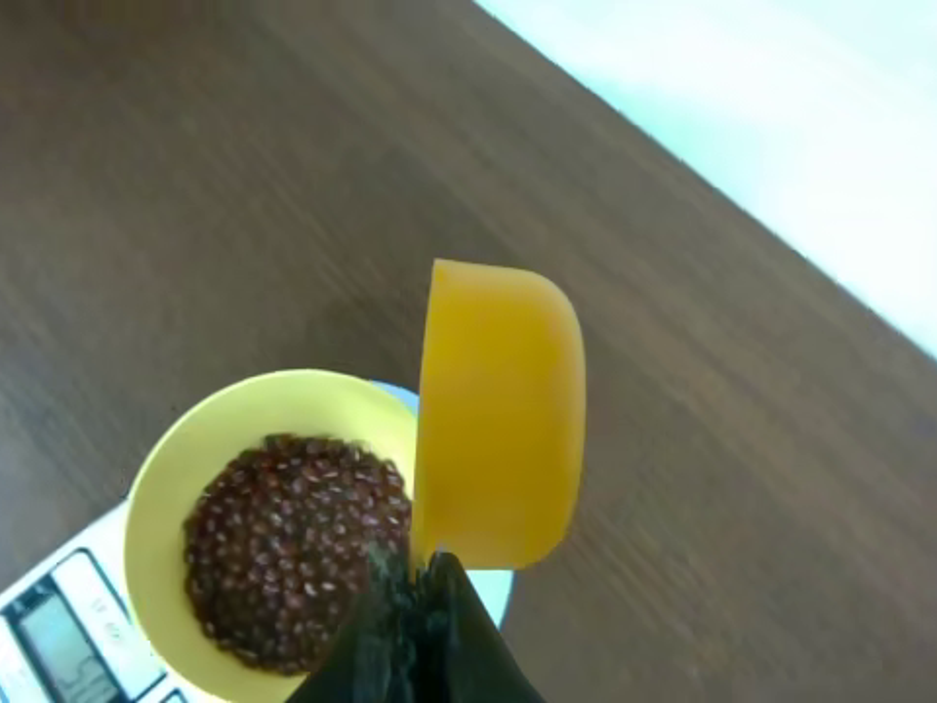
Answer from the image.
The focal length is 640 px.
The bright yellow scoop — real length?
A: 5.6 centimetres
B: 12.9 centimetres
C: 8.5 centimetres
A
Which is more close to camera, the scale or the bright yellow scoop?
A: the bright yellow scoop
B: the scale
A
